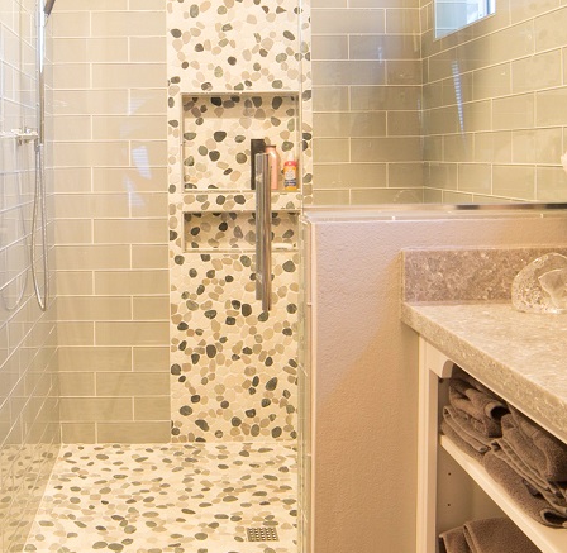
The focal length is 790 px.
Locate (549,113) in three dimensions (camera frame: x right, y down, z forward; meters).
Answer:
(0.62, -0.38, 1.76)

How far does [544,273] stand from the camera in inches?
58.2

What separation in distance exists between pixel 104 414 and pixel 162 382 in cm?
18

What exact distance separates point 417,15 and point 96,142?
89 cm

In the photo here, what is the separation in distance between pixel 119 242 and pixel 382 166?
0.81 meters

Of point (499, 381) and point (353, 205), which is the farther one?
point (353, 205)

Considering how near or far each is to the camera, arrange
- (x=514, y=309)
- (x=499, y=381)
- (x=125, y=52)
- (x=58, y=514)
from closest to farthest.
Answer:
(x=499, y=381), (x=514, y=309), (x=125, y=52), (x=58, y=514)

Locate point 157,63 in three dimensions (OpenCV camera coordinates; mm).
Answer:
(-325, -550, 1993)

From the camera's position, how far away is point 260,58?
1859 mm

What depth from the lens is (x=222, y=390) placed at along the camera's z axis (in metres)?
2.36

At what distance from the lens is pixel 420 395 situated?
63.8 inches

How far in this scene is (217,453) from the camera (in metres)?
2.44

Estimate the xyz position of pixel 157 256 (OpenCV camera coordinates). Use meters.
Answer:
(-0.34, -0.06, 2.18)

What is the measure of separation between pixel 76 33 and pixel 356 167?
85cm

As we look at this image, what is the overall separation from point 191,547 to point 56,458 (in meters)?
0.45

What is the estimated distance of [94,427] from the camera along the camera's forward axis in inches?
91.5

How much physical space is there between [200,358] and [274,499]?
514 millimetres

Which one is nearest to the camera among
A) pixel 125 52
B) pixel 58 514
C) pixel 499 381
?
pixel 499 381

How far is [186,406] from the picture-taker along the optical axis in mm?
2378

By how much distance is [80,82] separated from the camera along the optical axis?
2.02 meters

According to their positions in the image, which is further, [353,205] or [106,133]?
[106,133]

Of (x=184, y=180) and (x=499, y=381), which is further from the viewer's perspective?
(x=184, y=180)

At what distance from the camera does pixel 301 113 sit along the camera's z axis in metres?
1.76
